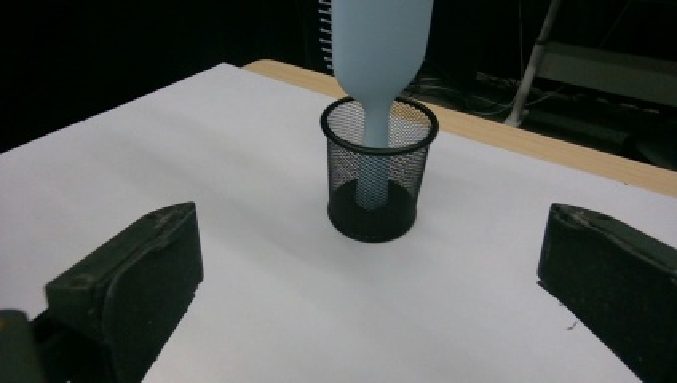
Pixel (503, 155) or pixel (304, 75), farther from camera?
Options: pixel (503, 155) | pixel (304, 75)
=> pixel (304, 75)
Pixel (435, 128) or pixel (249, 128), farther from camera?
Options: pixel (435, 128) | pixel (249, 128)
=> pixel (249, 128)
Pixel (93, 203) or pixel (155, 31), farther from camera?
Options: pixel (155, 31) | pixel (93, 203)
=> pixel (155, 31)
